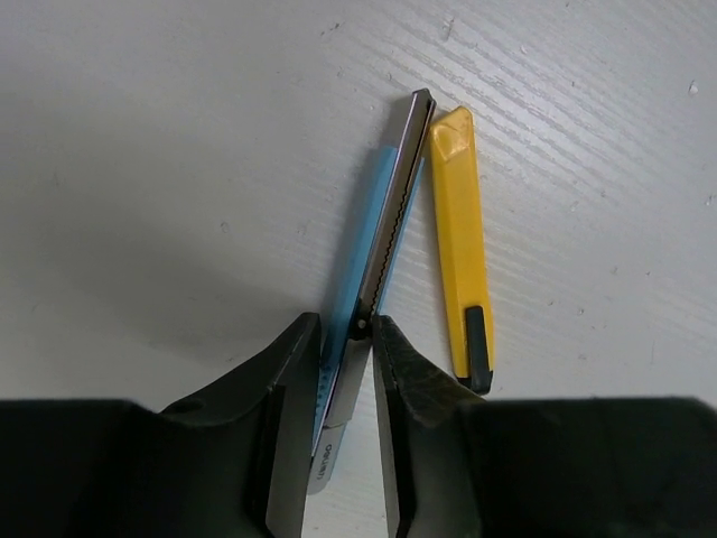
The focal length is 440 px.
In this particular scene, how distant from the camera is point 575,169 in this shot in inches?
5.89

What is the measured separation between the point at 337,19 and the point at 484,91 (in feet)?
0.164

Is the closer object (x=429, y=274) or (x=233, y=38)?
(x=233, y=38)

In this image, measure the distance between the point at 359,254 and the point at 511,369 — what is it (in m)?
0.077

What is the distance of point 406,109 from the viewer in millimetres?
136

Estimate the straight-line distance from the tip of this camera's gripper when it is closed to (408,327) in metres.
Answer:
0.024

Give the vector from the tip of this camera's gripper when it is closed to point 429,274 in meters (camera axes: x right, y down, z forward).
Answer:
(0.029, -0.017, 0.003)

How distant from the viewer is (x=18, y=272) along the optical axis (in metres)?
0.133

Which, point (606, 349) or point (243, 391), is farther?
point (606, 349)

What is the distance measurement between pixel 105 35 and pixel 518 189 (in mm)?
132

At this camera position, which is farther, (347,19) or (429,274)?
(429,274)

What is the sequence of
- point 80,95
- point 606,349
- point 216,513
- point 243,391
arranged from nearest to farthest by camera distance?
point 216,513
point 243,391
point 80,95
point 606,349

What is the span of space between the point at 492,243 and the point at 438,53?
0.210 ft

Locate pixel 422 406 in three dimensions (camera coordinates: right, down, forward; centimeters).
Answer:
(1.0, 2.2, 7.2)

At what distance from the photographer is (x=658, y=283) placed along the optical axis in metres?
0.167

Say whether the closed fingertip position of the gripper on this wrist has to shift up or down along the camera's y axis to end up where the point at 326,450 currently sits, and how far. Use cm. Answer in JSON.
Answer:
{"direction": "down", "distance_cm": 4.8}

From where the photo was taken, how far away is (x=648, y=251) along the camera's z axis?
16.3cm

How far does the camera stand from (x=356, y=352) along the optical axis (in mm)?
152

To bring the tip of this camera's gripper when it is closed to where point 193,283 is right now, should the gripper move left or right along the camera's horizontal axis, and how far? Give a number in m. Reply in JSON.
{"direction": "left", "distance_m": 0.049}

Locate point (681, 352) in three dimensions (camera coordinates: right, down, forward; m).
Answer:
(0.132, 0.032, 0.178)

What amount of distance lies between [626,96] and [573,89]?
20mm

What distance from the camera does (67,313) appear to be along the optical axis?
139 mm

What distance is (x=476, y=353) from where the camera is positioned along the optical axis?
0.156 m

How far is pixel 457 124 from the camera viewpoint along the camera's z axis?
0.132 meters

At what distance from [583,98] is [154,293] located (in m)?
0.154

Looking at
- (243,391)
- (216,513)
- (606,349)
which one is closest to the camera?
(216,513)

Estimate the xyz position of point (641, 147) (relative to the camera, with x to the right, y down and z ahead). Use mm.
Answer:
(97, -44, 151)
